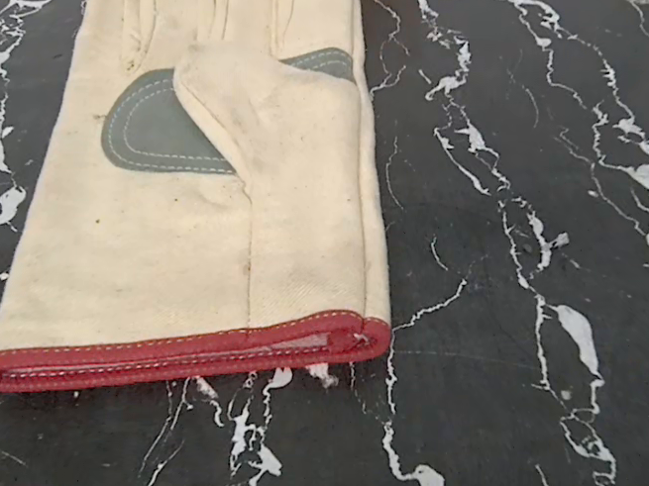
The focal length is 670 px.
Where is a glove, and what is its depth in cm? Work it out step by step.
Location: (195, 184)
Opposite edges: (39, 177), (373, 153)
Apparent span = √((373 - 39)² + (177 - 153)²) = 335 px
True span ≈ 13.1 cm
Distance from the camera = focal length · true span / apparent span = 670 · 13.1 / 335 = 26.2 cm
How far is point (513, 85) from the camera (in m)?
0.31
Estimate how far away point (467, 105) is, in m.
0.30
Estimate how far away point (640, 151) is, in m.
0.28
